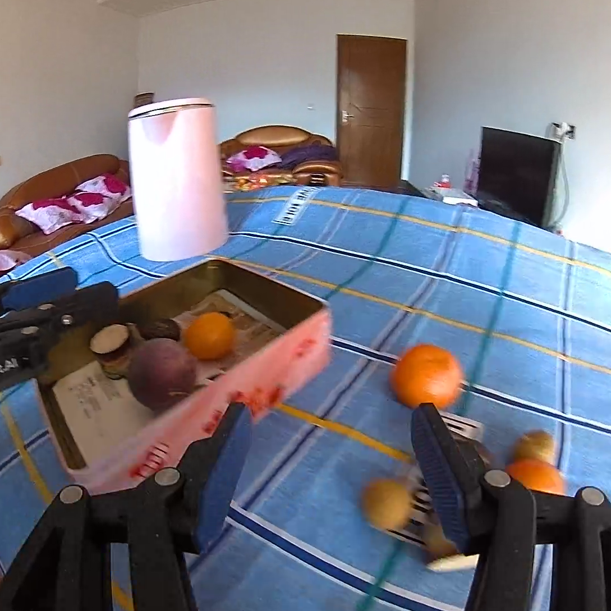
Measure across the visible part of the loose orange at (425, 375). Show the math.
True size ≈ 4.8 cm
Edge pixels: (390, 374), (463, 377)
Size in the image = sqrt((463 - 390)^2 + (377 - 374)^2) = 73 px
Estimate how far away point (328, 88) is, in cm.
351.6
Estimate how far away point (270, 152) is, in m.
3.269
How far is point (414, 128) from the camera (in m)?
3.683
